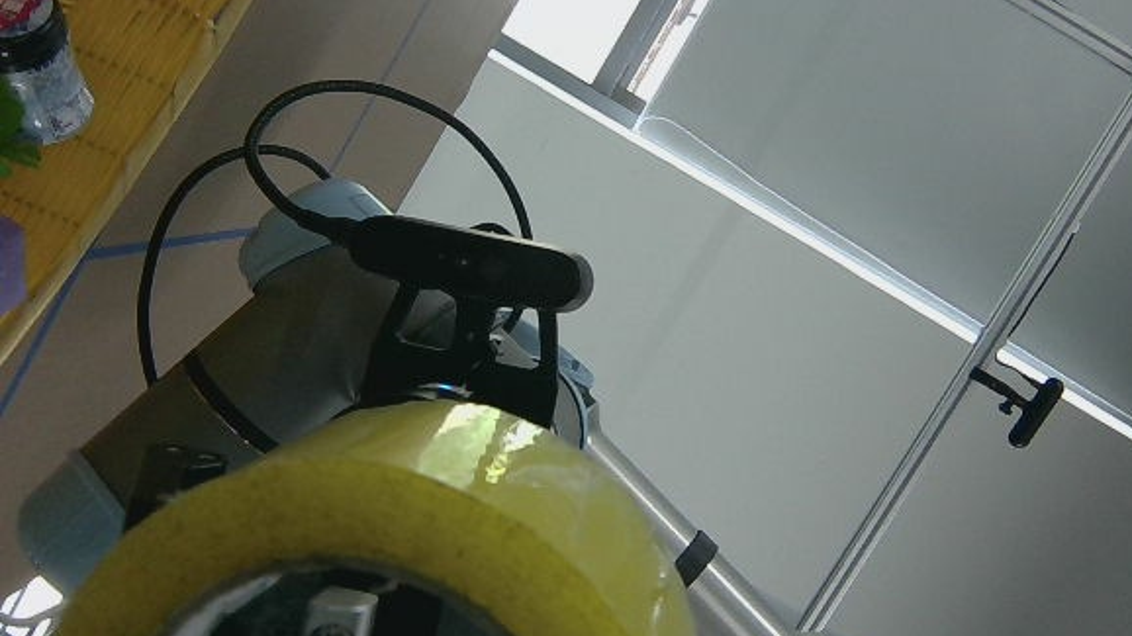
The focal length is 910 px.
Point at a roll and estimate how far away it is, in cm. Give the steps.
Pixel: (455, 499)
Edges: (120, 544), (655, 544)
Size in pixels = 655 - 120 = 535 px
Physical size ≈ 11.9 cm
Distance from the camera = focal length × physical size / size in pixels = 910 × 11.9 / 535 = 20.2 cm
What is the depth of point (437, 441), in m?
0.207
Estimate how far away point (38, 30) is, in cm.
42.2
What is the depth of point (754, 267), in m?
1.695
